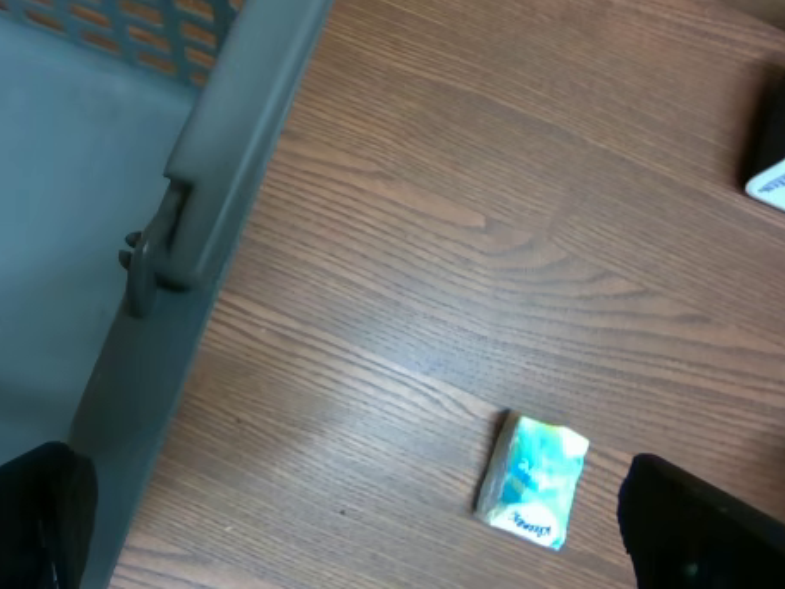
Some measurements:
Prompt: Relative to the gripper, is the grey basket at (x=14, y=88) on the left?
[A] No
[B] Yes
Response: B

Prompt: How should I move, left or right, to get my gripper in line with the green packet?
[A] left
[B] right
Response: B

Prompt: how far forward must the claw go to be level with the green packet
[A] 55 centimetres
[B] 19 centimetres
[C] 92 centimetres
[D] 33 centimetres
Response: B

